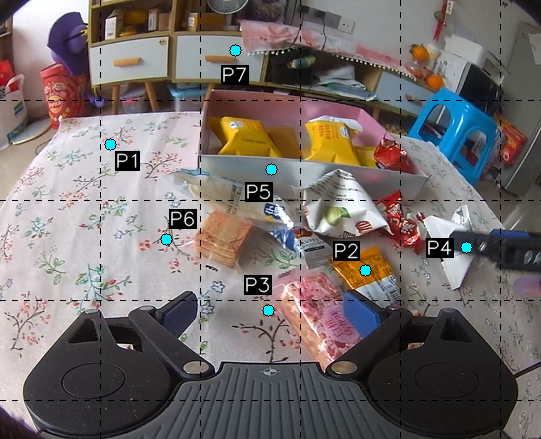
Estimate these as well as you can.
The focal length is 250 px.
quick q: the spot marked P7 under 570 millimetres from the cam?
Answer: No.
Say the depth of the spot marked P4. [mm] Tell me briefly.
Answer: Approximately 155 millimetres.
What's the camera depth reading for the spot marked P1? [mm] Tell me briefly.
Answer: 278 millimetres from the camera.
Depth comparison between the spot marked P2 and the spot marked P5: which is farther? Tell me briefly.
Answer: The spot marked P5.
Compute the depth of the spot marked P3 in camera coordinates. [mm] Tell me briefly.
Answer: Roughly 171 millimetres.
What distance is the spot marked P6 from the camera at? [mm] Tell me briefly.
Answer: Close to 196 millimetres.
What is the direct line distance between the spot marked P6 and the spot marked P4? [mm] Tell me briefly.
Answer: Looks like 243 millimetres.
